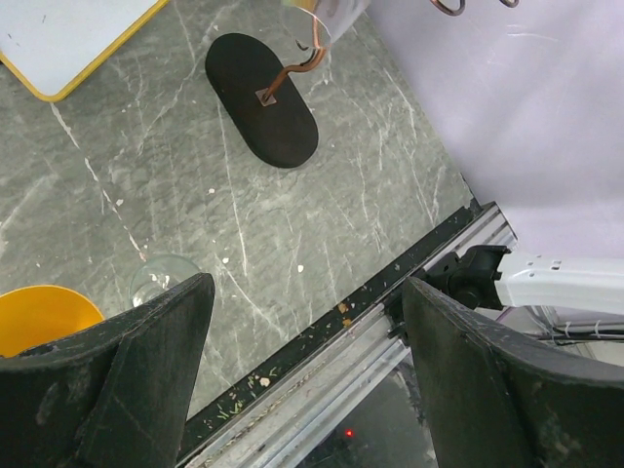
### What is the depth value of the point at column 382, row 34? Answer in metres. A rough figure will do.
0.79 metres, roughly.

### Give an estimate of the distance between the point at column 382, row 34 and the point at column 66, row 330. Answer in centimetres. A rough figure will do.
Looks like 77 centimetres.

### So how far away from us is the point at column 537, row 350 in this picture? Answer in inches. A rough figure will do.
It's roughly 3 inches from the lens.

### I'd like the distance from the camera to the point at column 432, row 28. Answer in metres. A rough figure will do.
Roughly 0.72 metres from the viewpoint.

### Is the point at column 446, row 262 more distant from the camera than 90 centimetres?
No

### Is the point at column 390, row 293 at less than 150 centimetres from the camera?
Yes

